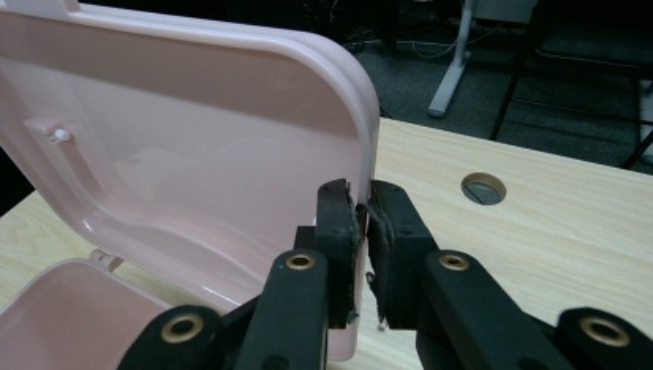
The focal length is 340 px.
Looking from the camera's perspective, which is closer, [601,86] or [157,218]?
[157,218]

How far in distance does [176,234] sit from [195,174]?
0.044 m

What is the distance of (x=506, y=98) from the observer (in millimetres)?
1147

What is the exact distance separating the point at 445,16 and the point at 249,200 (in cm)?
203.0

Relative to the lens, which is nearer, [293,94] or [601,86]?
[293,94]

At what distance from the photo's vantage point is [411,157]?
0.440 m

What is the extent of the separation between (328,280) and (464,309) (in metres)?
0.024

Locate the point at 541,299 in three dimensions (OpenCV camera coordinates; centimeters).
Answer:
(19.6, 10.4, 30.9)

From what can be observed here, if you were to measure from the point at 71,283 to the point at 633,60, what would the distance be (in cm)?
123.0

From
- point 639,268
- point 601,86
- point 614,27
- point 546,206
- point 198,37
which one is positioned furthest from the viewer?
point 601,86

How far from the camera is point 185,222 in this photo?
0.653ft

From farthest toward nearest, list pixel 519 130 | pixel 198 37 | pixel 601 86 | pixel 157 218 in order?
pixel 601 86 → pixel 519 130 → pixel 157 218 → pixel 198 37

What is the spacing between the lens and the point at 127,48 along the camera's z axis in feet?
0.489

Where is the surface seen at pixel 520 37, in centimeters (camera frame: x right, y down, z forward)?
(97.9, -74.5, 171.5)

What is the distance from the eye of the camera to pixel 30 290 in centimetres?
22.3

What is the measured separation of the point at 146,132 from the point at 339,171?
114 mm

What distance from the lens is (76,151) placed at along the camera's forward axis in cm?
20.1

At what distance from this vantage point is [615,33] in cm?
92.9

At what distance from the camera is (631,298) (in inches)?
11.91

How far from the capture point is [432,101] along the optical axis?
143.5 cm

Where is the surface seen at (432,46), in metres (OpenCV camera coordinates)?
(0.543, -0.710, 1.755)

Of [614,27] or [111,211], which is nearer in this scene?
[111,211]

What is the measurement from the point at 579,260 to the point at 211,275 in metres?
0.339
